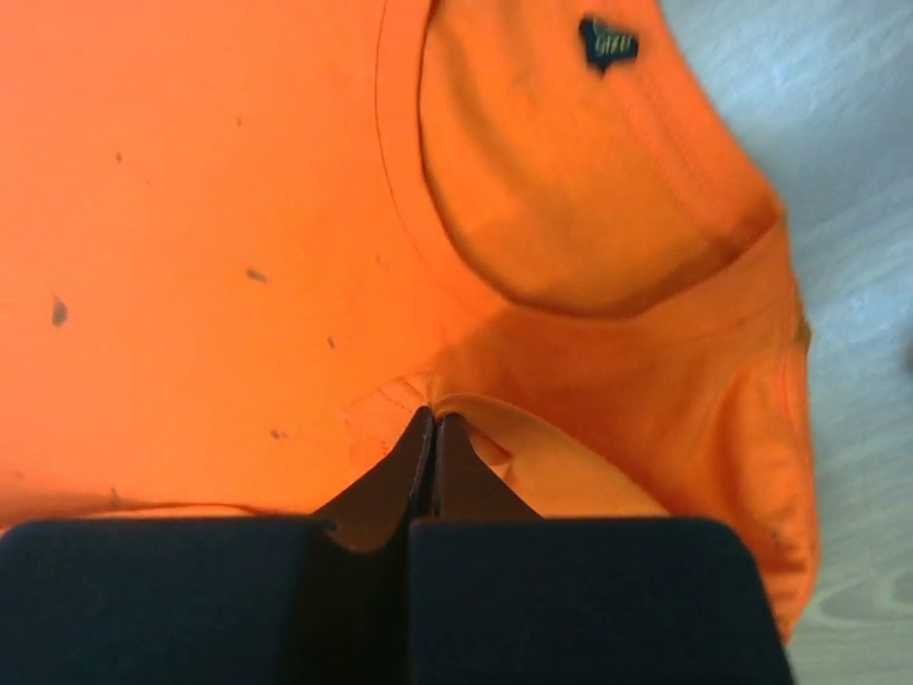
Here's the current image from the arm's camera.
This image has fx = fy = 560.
Which direction in the image, down or up, should the orange t-shirt at (x=296, y=221) be moved toward the small dark size label?
Answer: Up
Is it left or right that the small dark size label needs to move in order to be horizontally centred in the image?
Answer: Left
State whether the orange t-shirt at (x=296, y=221) lies to the right or left of the small dark size label as seen in the image.
Answer: Left
Does the small dark size label have a width below 2 inches?
Answer: Yep
